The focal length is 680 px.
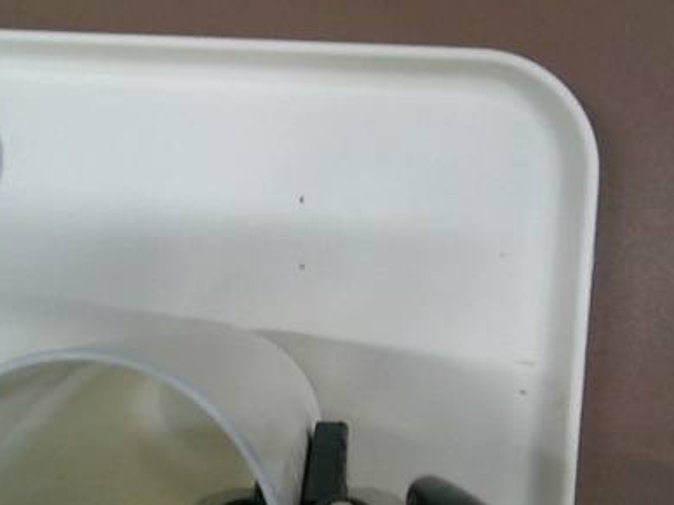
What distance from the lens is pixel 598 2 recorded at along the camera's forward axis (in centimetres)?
19.2

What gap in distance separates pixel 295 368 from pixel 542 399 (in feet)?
0.230

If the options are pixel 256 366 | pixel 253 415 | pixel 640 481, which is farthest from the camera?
pixel 640 481

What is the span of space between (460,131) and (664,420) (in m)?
0.098

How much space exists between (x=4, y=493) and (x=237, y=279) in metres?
0.083

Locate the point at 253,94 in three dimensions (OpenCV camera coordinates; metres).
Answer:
(-0.026, -0.049, 0.206)

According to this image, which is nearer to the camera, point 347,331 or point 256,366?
point 256,366

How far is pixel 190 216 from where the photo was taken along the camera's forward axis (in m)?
0.209

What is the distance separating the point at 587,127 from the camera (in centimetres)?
17.9

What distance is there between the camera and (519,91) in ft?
0.619

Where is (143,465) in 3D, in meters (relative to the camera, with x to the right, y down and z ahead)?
(-0.055, 0.060, 0.195)

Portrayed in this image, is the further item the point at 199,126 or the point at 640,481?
the point at 199,126

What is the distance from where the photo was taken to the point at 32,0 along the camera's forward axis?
0.733 ft

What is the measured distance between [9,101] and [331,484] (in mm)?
168

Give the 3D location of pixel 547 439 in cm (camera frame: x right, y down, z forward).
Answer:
(5.8, 5.1, 18.8)

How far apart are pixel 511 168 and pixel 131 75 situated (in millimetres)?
122

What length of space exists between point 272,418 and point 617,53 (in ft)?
0.462

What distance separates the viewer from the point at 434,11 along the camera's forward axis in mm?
200

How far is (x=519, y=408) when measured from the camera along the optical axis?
19.0 centimetres

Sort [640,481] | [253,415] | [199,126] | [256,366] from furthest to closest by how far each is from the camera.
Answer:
[199,126] > [640,481] > [256,366] > [253,415]

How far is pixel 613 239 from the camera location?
0.622 ft

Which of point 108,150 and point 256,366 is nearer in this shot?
point 256,366

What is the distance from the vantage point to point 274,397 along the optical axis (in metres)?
0.153
